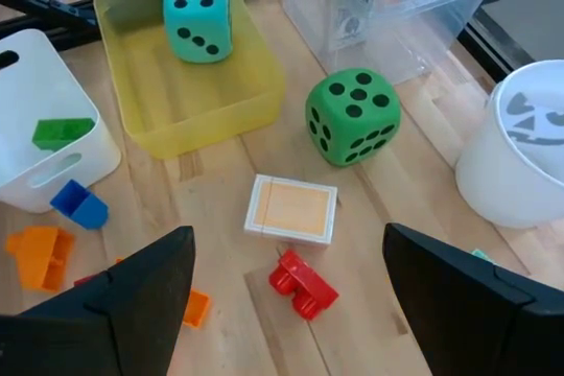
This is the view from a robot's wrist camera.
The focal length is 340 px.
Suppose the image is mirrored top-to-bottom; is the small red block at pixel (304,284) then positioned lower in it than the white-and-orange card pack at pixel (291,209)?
no
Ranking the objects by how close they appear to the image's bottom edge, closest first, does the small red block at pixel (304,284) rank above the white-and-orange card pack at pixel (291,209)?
yes
